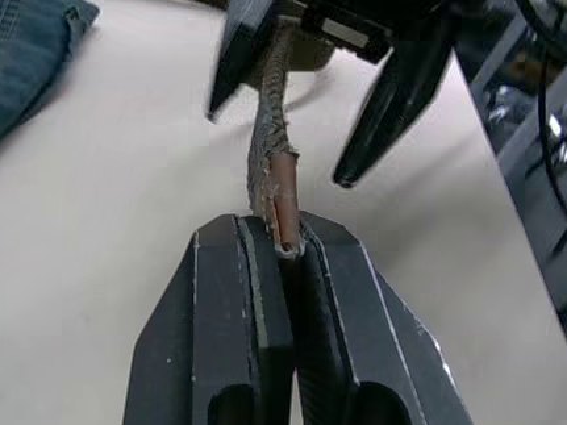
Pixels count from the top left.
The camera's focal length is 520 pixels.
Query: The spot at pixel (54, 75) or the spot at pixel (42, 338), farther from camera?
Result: The spot at pixel (54, 75)
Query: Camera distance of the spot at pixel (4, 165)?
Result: 0.230 metres
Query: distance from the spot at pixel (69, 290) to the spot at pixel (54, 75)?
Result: 0.144 metres
